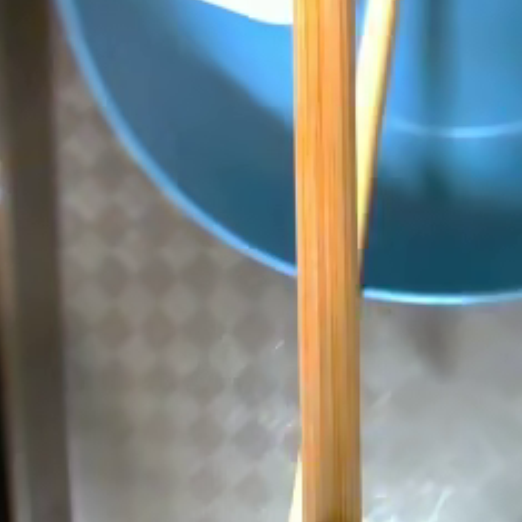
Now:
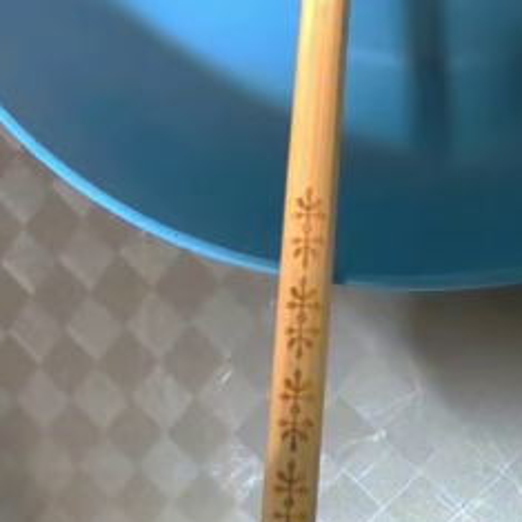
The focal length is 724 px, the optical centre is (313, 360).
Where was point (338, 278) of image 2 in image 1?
[362, 285]
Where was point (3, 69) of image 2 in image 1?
[145, 127]
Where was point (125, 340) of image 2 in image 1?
[203, 314]
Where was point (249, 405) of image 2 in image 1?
[293, 369]
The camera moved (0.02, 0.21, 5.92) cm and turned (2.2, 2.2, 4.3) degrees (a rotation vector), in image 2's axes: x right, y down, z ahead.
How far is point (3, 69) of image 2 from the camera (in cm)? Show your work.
In image 1: (145, 127)
Lens distortion: small
With the camera's turn undone = (145, 127) rotated by (-2.2, -2.2, -4.3) degrees = (101, 169)
Disparity in y = 169 − 69 = 100 px
Pixels from centre = 169 − 360 = -191 px
Depth = (focal length × move down − pixels from centre × move ahead) ÷ disparity = (724 × 0.21 − (-191) × 5.92) ÷ 100 = (152.04 − (-1130.72)) ÷ 100 = 1282.76 ÷ 100 = 12.8 cm
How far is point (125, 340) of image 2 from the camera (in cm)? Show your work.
In image 1: (203, 314)
Lens distortion: small
With the camera's turn undone = (203, 314) rotated by (-2.2, -2.2, -4.3) degrees = (172, 351)
Disparity in x = 172 − 125 = 47 px
Pixels from centre = 172 − 313 = -141 px
Depth = (focal length × move right − pixels from centre × move ahead) ÷ disparity = (724 × 0.02 − (-141) × 5.92) ÷ 47 = (14.48 − (-834.72)) ÷ 47 = 849.2 ÷ 47 = 18.1 cm
